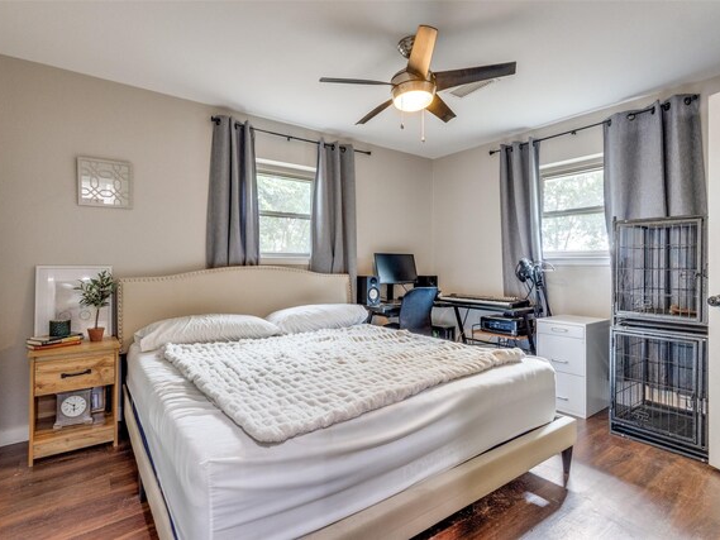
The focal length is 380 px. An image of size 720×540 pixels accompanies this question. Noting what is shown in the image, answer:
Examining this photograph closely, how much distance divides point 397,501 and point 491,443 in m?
0.61

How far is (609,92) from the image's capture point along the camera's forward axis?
307 centimetres

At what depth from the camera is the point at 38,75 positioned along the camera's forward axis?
2481 millimetres

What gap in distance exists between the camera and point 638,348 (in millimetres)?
3078

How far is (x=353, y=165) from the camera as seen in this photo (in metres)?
4.04

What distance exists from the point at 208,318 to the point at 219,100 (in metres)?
1.81

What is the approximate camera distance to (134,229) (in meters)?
2.84

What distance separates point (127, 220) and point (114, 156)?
0.49 meters

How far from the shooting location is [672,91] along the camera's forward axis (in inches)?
117

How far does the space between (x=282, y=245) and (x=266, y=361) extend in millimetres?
1882

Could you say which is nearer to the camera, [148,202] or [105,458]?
[105,458]

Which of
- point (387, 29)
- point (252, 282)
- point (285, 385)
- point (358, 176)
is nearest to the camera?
point (285, 385)

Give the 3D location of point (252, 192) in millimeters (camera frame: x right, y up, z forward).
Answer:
(-965, 690, 3324)

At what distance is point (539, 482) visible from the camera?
2080 mm

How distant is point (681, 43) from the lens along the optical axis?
7.86 ft

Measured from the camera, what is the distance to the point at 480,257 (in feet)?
14.4

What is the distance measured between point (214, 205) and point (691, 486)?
364cm

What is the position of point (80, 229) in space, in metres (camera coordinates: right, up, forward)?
(-2.01, 0.29, 2.62)

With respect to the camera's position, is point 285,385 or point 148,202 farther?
point 148,202

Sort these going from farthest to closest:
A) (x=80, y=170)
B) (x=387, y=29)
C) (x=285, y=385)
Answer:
(x=80, y=170) → (x=387, y=29) → (x=285, y=385)

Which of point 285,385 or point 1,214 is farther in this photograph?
point 1,214

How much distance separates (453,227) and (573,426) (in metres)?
2.95

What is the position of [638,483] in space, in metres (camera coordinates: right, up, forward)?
(1.51, -1.16, 2.10)
